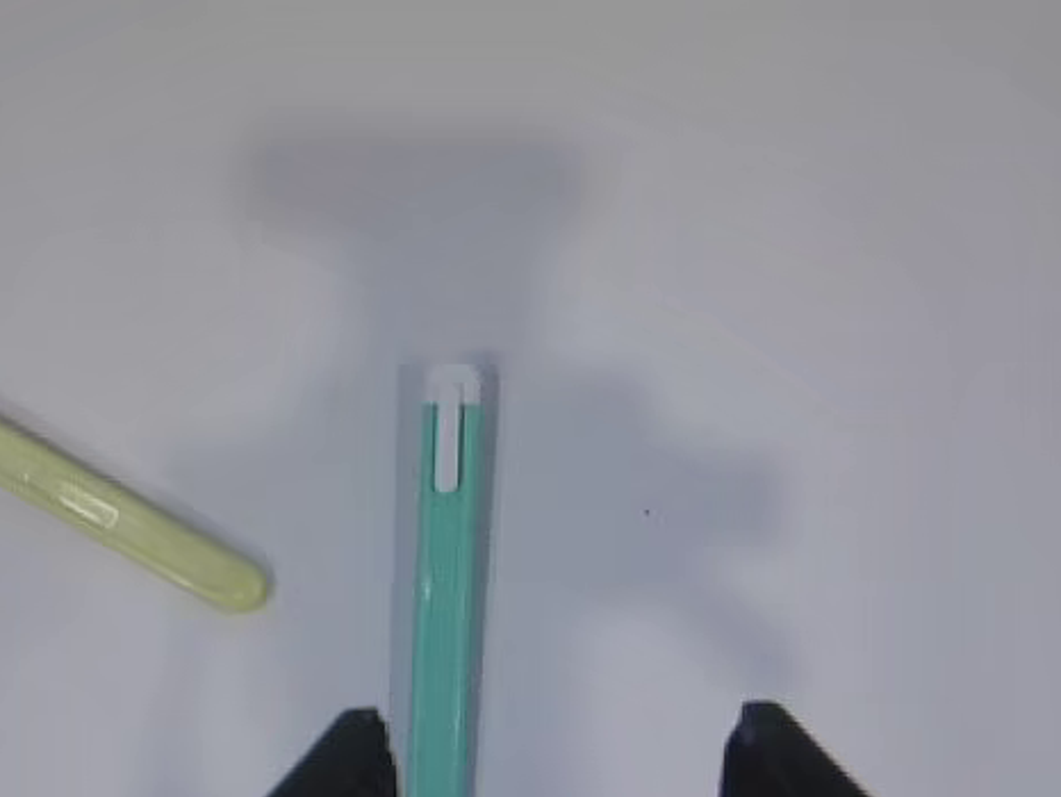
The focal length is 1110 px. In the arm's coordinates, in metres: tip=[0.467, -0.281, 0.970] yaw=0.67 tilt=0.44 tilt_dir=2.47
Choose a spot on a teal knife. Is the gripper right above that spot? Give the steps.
Teal knife: pixel (447, 593)
Where the gripper would land: (610, 596)
Gap right in the picture ≈ -0.043 m
Gap up in the picture ≈ 0.001 m
Picture right, in the arm's axes = (cos(yaw), sin(yaw)) = (cos(0.67), sin(0.67)) = (0.784, 0.621)
Picture up, in the arm's axes = (-sin(yaw), cos(yaw)) = (-0.621, 0.784)
Move = gap right × picture right + gap up × picture up = -0.043 × (0.784, 0.621) + 0.001 × (-0.621, 0.784) = (-0.034, -0.026) m
Target = tip + move = (0.467, -0.281) + (-0.034, -0.026) = (0.433, -0.307) m
Distance to move = √((-0.034)² + (-0.026)²) = 0.043 m
Lined up (within 0.02 m)? 0.043 ≥ 0.02, so no
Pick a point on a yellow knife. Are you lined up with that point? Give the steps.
Yellow knife: pixel (69, 488)
Where the gripper would land: (610, 596)
Gap right in the picture ≈ -0.149 m
Gap up in the picture ≈ 0.030 m
Picture right, in the arm's axes = (cos(yaw), sin(yaw)) = (cos(0.67), sin(0.67)) = (0.784, 0.621)
Picture up, in the arm's axes = (-sin(yaw), cos(yaw)) = (-0.621, 0.784)
Move = gap right × picture right + gap up × picture up = -0.149 × (0.784, 0.621) + 0.030 × (-0.621, 0.784) = (-0.135, -0.069) m
Target = tip + move = (0.467, -0.281) + (-0.135, -0.069) = (0.332, -0.350) m
Distance to move = √((-0.135)² + (-0.069)²) = 0.152 m
Lined up (within 0.02 m)? 0.152 ≥ 0.02, so no
